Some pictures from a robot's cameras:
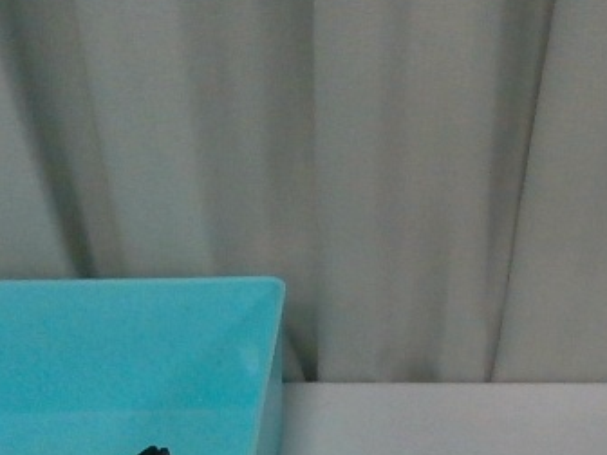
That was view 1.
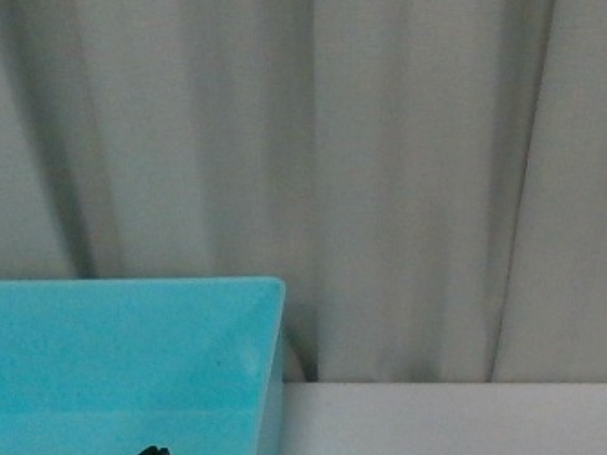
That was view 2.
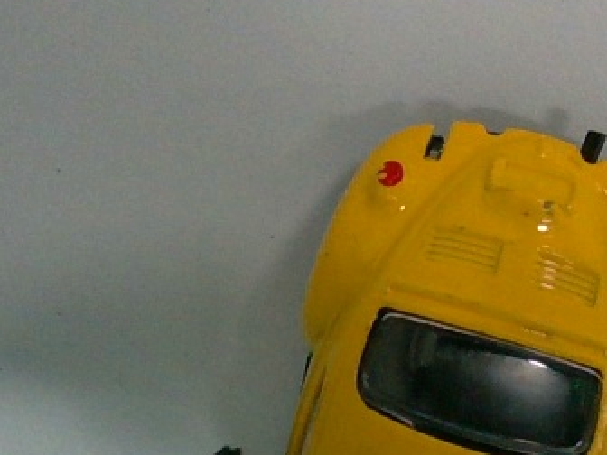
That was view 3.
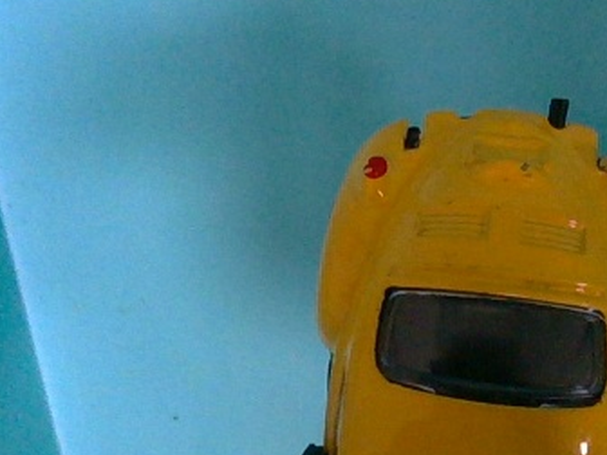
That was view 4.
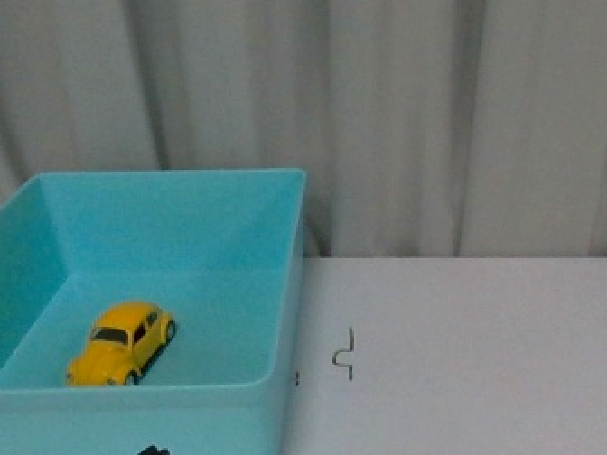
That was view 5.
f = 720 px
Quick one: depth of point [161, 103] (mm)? 623 mm.
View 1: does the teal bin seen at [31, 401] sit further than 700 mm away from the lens No.
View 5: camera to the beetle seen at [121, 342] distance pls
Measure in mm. 506 mm.
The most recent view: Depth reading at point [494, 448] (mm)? 450 mm.
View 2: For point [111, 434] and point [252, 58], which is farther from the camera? Point [111, 434].
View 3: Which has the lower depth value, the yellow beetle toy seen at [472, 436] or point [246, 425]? The yellow beetle toy seen at [472, 436].
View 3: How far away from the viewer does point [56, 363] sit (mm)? 137 mm.
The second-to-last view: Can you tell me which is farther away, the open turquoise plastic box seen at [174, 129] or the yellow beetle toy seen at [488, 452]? The open turquoise plastic box.
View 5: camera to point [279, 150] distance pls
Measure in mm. 625 mm.
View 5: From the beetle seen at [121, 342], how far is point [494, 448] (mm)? 262 mm.
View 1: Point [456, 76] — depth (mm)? 398 mm.
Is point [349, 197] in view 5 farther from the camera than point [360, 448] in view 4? Yes.
